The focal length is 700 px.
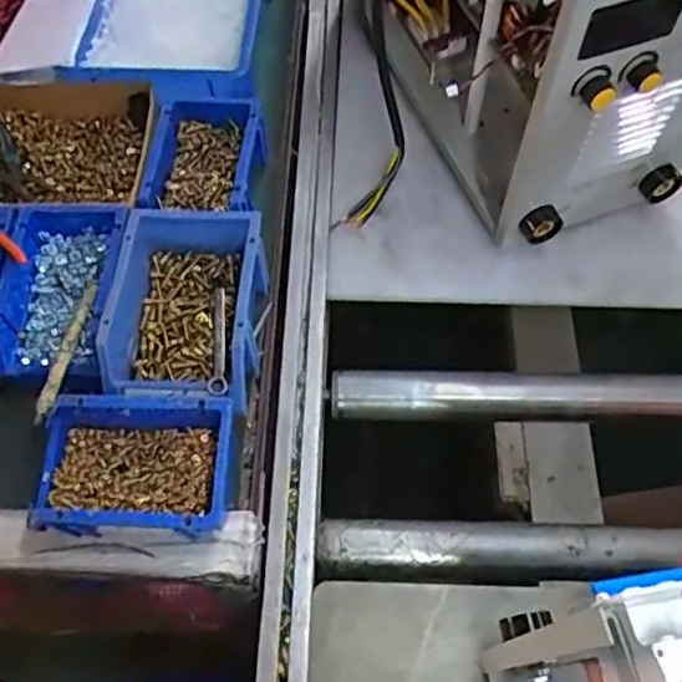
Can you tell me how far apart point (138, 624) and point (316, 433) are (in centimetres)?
44.9

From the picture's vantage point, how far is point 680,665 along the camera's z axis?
11.62 inches

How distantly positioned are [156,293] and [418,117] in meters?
0.364

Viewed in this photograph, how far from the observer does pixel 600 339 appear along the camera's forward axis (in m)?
1.504

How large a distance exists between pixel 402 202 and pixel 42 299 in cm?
37.6

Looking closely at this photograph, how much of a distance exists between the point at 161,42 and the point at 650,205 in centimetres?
57.1

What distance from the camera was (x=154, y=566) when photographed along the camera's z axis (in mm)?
556

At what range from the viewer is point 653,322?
1481mm

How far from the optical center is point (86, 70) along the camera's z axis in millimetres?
735

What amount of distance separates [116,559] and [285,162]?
43.7cm

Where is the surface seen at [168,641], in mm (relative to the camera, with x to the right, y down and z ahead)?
(-224, 390, 903)

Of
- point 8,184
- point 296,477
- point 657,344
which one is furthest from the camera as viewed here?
point 657,344

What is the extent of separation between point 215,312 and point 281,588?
0.244 metres

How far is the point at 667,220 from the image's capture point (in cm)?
72.7

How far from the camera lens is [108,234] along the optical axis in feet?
2.155

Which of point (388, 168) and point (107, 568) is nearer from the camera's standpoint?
point (107, 568)

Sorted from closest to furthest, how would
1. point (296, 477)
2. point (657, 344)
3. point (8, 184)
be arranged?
point (296, 477) → point (8, 184) → point (657, 344)

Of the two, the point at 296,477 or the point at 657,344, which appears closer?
the point at 296,477

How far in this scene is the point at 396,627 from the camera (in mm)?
562

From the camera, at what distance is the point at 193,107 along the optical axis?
71.3 cm

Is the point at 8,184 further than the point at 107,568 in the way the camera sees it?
Yes

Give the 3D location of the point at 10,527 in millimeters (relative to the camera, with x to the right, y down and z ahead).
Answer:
(-271, 153, 571)

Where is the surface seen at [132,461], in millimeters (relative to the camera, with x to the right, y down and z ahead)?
(-174, 100, 582)
